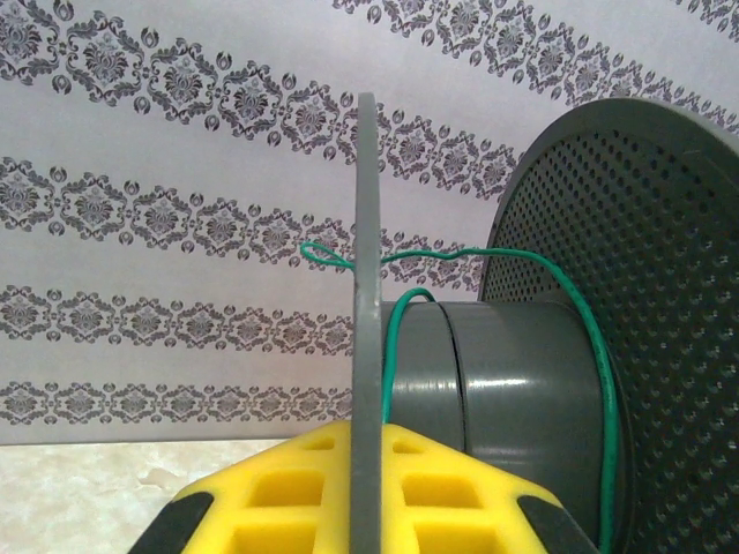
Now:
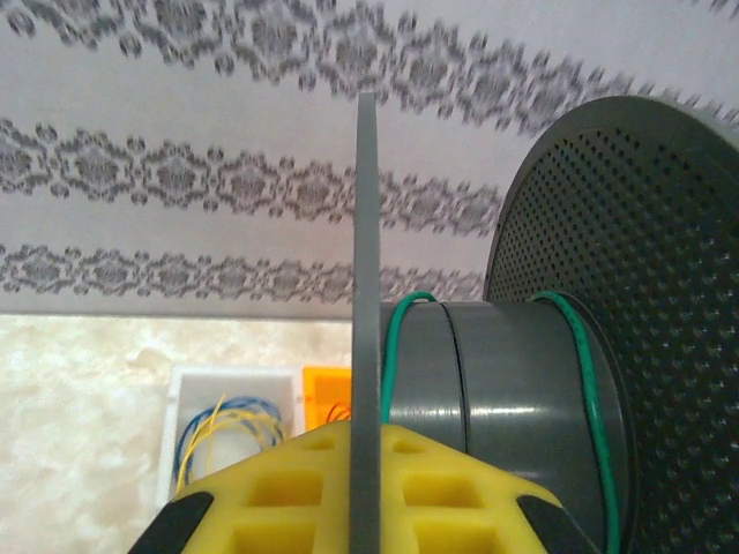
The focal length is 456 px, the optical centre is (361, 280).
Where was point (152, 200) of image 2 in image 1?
[179, 343]
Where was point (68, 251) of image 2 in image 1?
[106, 385]
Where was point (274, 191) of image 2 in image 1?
[267, 332]
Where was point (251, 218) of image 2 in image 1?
[248, 353]
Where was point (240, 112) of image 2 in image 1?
[250, 281]
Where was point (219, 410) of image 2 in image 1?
hidden
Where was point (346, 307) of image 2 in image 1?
[317, 424]
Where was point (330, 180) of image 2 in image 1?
[307, 323]
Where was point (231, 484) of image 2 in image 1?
on the gripper
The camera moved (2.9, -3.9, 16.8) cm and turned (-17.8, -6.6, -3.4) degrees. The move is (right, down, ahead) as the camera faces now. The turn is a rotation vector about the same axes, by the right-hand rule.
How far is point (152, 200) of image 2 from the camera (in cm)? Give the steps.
In image 1: (179, 343)
Lens distortion: small
Corrected for the turn = (179, 343) rotated by (17.8, 6.6, 3.4) degrees = (237, 191)
Disparity in x = 237 − 152 = 85 px
Pixels from centre = 237 − 361 = -124 px
Depth = (focal length × move right − pixels from centre × move ahead) / disparity = (456 × 2.9 − (-124) × 16.8) / 85 = (1322.4 − (-2083.2)) / 85 = 3405.6 / 85 = 40.1 cm
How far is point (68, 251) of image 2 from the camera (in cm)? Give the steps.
In image 1: (106, 385)
Lens distortion: small
Corrected for the turn = (106, 385) rotated by (17.8, 6.6, 3.4) degrees = (174, 227)
Disparity in x = 174 − 68 = 106 px
Pixels from centre = 174 − 361 = -187 px
Depth = (focal length × move right − pixels from centre × move ahead) / disparity = (456 × 2.9 − (-187) × 16.8) / 106 = (1322.4 − (-3141.6)) / 106 = 4464 / 106 = 42.1 cm
